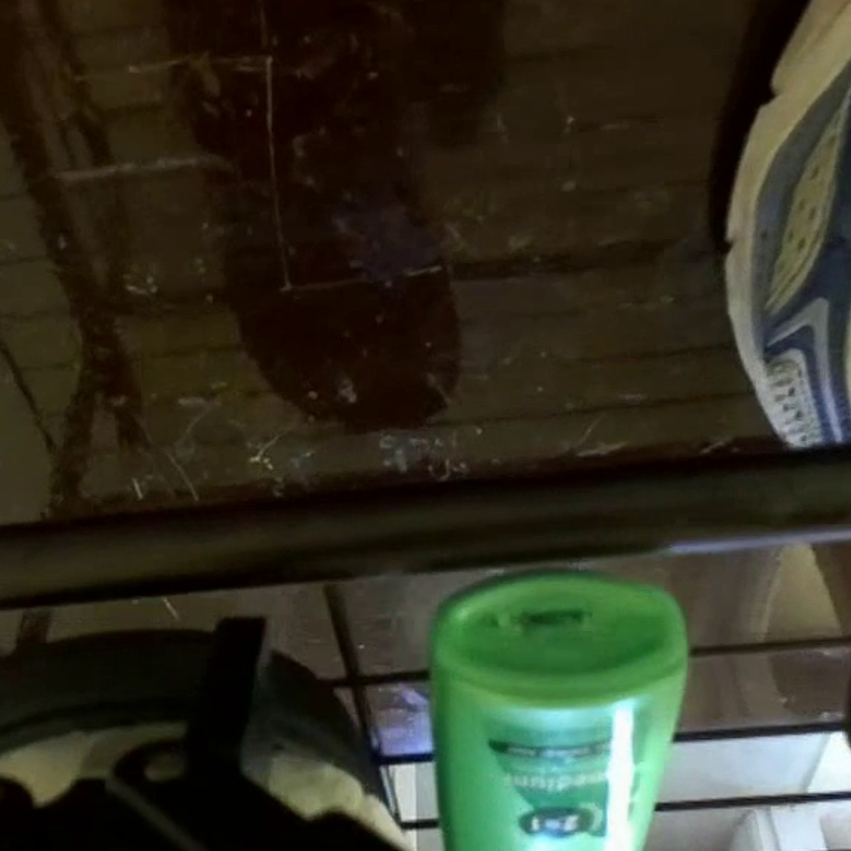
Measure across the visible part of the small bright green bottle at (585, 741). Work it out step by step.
Real size ~ 4.2 cm
Edges: (434, 741), (672, 741)
Size in the image = 672 - 434 = 238 px
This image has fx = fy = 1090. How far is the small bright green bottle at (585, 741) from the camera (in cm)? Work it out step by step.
Distance = focal length * real size / size in the image = 1090 * 4.2 / 238 = 19.2 cm
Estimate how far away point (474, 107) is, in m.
0.273
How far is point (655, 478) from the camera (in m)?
0.167
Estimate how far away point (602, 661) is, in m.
0.178
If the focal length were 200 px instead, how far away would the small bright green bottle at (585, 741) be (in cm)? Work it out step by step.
Distance = focal length * real size / size in the image = 200 * 4.2 / 238 = 3.5 cm
